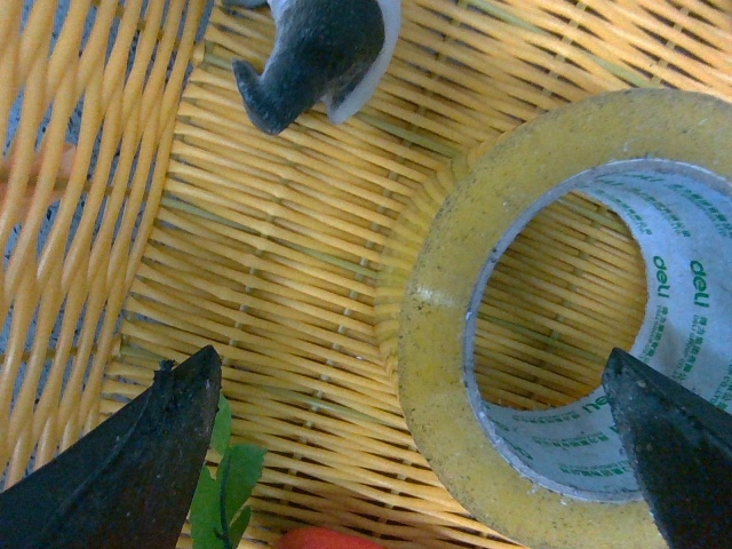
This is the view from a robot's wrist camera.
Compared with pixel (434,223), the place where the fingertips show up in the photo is lower.
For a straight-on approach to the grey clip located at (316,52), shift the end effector 2.1 cm to the left and 6.1 cm up.
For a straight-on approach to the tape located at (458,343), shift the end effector 1.0 cm to the right and 0.6 cm up.
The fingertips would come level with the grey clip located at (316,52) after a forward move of 2.8 cm.
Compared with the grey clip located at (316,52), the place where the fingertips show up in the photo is lower.
